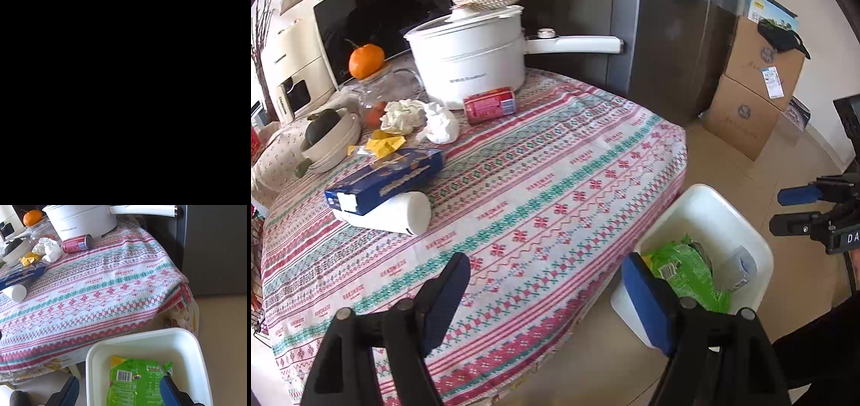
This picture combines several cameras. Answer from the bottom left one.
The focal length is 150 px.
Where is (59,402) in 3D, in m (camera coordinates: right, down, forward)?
(-0.040, 0.056, 0.069)

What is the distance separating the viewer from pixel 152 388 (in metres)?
0.272

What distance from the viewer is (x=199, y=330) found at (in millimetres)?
529

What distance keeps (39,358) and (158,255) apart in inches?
14.01

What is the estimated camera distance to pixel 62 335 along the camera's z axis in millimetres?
253

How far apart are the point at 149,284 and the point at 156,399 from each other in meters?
0.232

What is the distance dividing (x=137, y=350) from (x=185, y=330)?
114 millimetres

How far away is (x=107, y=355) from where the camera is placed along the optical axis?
1.003 ft

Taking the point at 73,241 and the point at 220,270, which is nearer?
the point at 73,241

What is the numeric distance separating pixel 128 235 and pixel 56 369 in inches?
16.72

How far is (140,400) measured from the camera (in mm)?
257

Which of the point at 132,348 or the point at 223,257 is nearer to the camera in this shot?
the point at 132,348

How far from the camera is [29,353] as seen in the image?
0.249 metres

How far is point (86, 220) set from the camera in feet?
1.279

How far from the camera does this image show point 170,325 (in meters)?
0.360

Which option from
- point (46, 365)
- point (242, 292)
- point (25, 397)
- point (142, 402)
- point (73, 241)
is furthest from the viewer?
point (242, 292)

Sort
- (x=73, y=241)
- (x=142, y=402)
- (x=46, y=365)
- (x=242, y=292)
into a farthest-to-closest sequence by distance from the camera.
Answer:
(x=242, y=292) > (x=73, y=241) > (x=46, y=365) > (x=142, y=402)

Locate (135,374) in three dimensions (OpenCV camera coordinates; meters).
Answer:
(0.027, 0.145, 0.291)

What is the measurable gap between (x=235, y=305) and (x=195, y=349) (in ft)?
1.738

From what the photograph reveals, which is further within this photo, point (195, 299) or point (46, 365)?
point (195, 299)

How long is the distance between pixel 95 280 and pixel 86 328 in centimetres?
12.0

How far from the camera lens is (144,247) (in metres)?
0.371

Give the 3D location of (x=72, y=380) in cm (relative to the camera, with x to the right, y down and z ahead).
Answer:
(-3.9, 5.5, 9.7)
